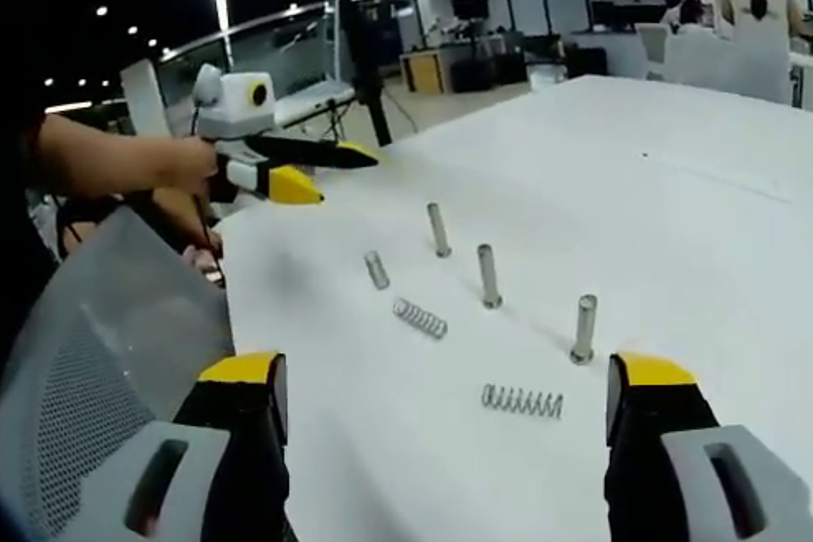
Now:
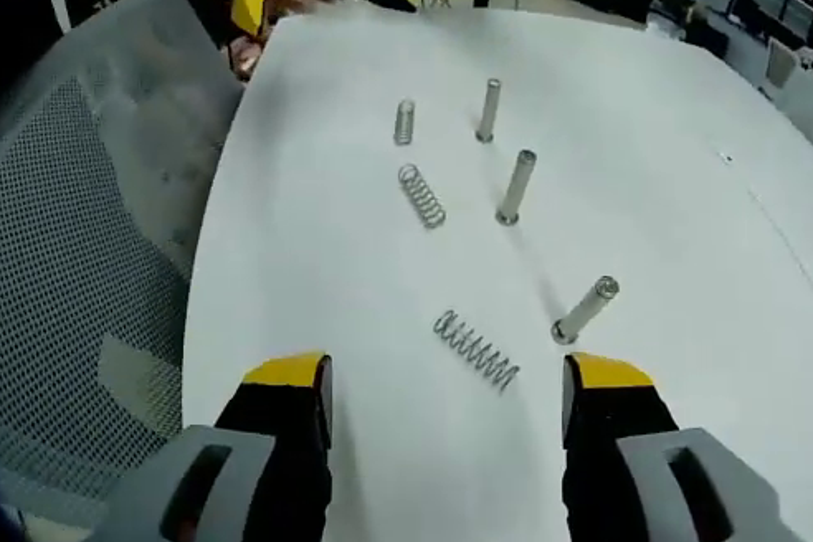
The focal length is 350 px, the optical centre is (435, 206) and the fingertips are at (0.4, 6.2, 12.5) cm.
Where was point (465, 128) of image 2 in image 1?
[425, 252]
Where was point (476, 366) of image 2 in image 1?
[529, 412]
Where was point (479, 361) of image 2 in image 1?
[529, 408]
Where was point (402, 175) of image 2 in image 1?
[397, 311]
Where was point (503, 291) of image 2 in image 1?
[518, 353]
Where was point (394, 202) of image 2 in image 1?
[399, 333]
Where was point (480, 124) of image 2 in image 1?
[436, 244]
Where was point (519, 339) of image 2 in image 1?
[550, 377]
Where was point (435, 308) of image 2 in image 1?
[475, 390]
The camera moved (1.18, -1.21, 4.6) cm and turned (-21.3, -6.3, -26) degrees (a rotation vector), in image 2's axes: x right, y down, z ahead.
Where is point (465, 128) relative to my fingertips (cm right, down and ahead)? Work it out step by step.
Same point in image 1: (425, 252)
Lens distortion: small
Without the rotation = (425, 252) rotated by (21.3, 6.3, 26) degrees = (473, 124)
Shift in x = 473 - 465 = 8 px, too small to triangulate
Depth ~ 31.6 cm
Right of the camera ~ 2.7 cm
Down from the camera ~ -7.2 cm
From the fingertips = (right, down, depth) - fingertips = (2.7, -7.2, 31.6) - (0.4, 6.2, 12.5) = (2.3, -13.4, 19.1) cm
Is that point where the fingertips would close? no
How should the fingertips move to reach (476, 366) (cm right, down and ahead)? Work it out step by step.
Same point in image 1: (529, 412)
Lens distortion: too large to triangulate
Depth ~ 17.1 cm
Right of the camera ~ 2.2 cm
Down from the camera ~ 8.5 cm
From the fingertips = (right, down, depth) - fingertips = (2.2, 8.5, 17.1) - (0.4, 6.2, 12.5) = (1.8, 2.3, 4.6) cm
Is that point where the fingertips would close? no
